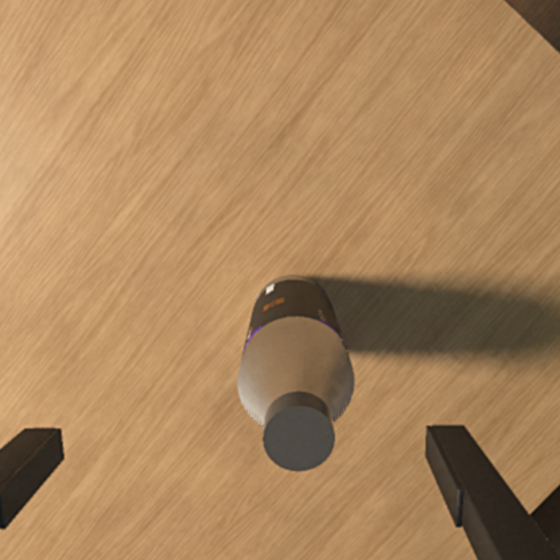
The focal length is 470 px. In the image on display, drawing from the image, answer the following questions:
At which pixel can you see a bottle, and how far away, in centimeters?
(295, 372), 22.0 centimeters

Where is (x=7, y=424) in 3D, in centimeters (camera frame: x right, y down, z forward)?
(-21.6, 11.4, 39.0)

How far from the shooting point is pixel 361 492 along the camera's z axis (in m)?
0.40

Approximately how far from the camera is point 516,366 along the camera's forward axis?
0.37 metres

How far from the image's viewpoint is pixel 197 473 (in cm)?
39.8

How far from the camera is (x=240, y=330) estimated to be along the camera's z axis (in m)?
0.37

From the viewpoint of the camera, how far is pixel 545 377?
375 millimetres

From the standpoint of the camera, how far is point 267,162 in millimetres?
339

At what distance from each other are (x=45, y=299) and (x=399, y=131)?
0.951ft

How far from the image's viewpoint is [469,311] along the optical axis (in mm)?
363

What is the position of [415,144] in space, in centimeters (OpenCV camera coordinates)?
(9.7, -9.7, 33.5)

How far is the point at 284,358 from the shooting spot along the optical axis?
227 mm

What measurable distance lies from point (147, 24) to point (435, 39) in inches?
7.74

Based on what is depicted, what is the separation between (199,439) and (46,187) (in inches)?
8.87
